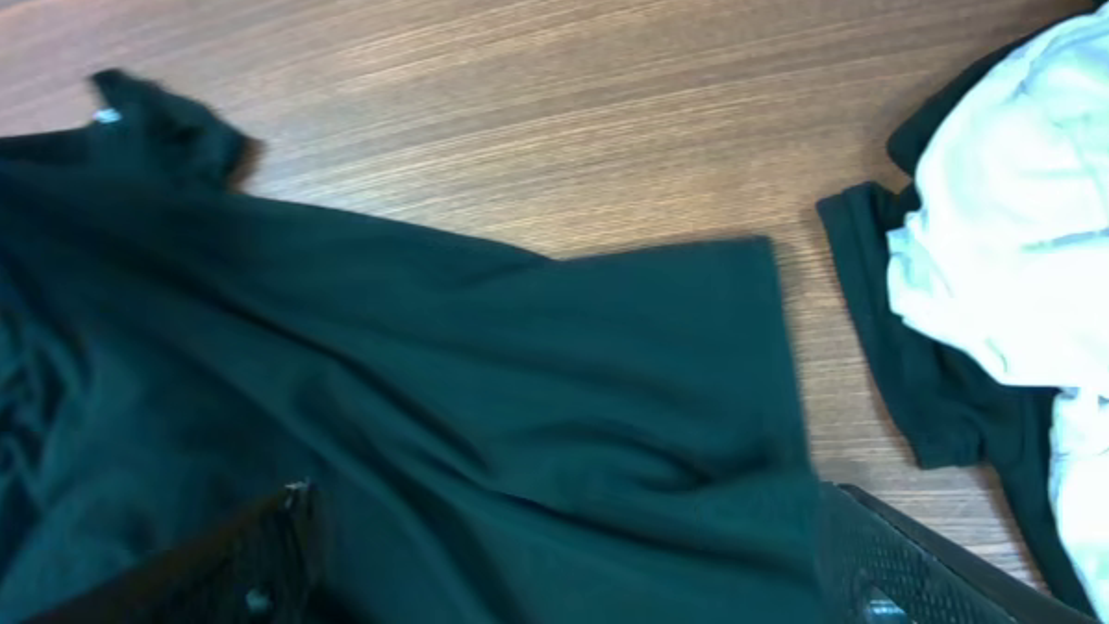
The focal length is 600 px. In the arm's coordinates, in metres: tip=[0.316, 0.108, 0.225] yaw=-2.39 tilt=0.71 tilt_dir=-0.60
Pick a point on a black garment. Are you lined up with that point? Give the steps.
Black garment: pixel (530, 408)
Where the gripper would land if lowered straight down: (652, 465)
Gap right in the image ≈ -0.068 m
Gap up in the image ≈ 0.030 m
Image right, in the arm's axes = (cos(yaw), sin(yaw)) = (cos(-2.39), sin(-2.39)) = (-0.731, -0.683)
Image up, in the arm's axes = (-sin(yaw), cos(yaw)) = (0.683, -0.731)
Move = gap right × image right + gap up × image up = -0.068 × (-0.731, -0.683) + 0.030 × (0.683, -0.731) = (0.070, 0.025) m
Target = tip + move = (0.316, 0.108) + (0.070, 0.025) = (0.386, 0.133) m
Distance to move = √(0.070² + 0.025²) = 0.074 m
Lined up (within 0.02 m)? 0.074 ≥ 0.02, so no
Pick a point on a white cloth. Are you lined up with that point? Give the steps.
White cloth: pixel (1028, 252)
Where the gripper would land if lowered straight down: (652, 465)
Gap right in the image ≈ 0.181 m
Gap up in the image ≈ 0.097 m
Image right, in the arm's axes = (cos(yaw), sin(yaw)) = (cos(-2.39), sin(-2.39)) = (-0.731, -0.683)
Image up, in the arm's axes = (-sin(yaw), cos(yaw)) = (0.683, -0.731)
Move = gap right × image right + gap up × image up = 0.181 × (-0.731, -0.683) + 0.097 × (0.683, -0.731) = (-0.066, -0.195) m
Target = tip + move = (0.316, 0.108) + (-0.066, -0.195) = (0.250, -0.087) m
Distance to move = √((-0.066)² + (-0.195)²) = 0.206 m
Lined up (within 0.02 m)? 0.206 ≥ 0.02, so no
